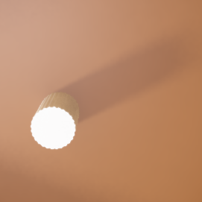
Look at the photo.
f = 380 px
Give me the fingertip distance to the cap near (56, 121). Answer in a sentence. The straight-line distance between the gripper tips and the cap near (56, 121) is 0.06 m.
